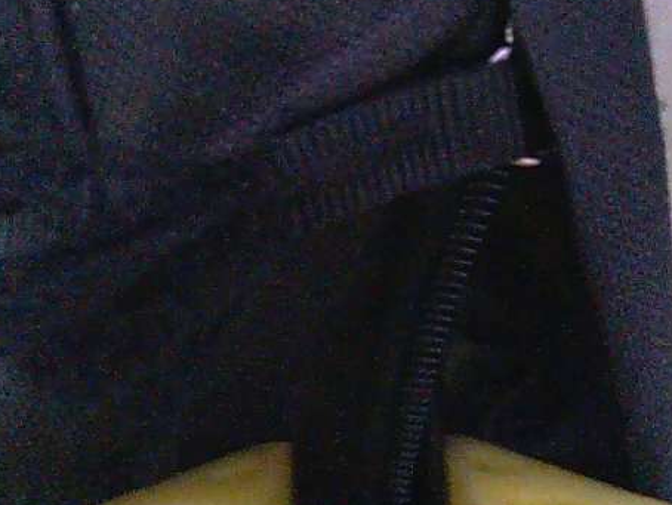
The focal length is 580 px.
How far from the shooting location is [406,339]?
8.5 cm

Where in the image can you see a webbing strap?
(392, 150)

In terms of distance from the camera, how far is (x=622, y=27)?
0.228 ft

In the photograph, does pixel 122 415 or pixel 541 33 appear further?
pixel 122 415

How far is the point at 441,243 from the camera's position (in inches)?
3.26

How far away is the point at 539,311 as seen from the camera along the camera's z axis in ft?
0.29

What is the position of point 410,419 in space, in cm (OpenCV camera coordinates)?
(1.1, 2.4, 8.4)

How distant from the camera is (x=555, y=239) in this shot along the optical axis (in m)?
0.08

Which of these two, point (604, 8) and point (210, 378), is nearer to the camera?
point (604, 8)

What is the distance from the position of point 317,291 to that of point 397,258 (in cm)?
1.3

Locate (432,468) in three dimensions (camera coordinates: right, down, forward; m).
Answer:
(0.014, 0.032, 0.086)

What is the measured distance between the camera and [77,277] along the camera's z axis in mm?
85

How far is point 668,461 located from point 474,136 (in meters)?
0.05

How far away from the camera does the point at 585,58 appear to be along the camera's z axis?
2.71 inches

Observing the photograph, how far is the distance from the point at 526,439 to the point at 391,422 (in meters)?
0.02

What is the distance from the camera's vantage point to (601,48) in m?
0.07

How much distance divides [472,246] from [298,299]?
2.7cm
